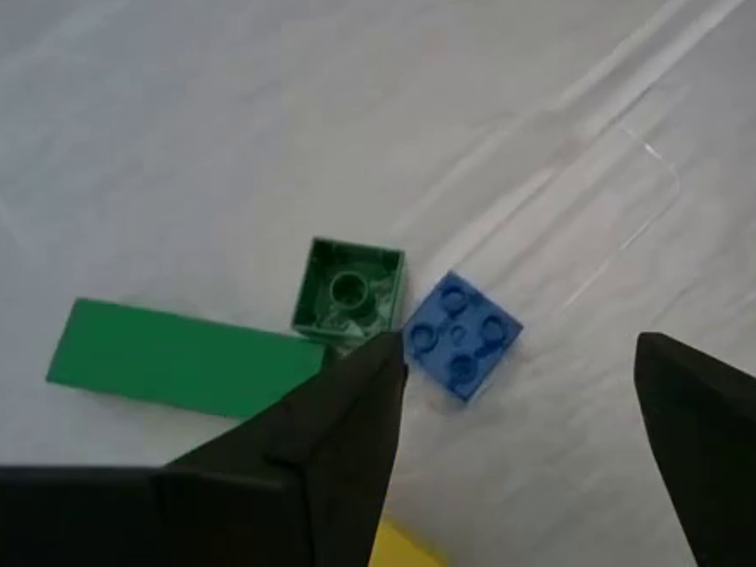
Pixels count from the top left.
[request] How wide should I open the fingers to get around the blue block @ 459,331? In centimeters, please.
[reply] 3.2
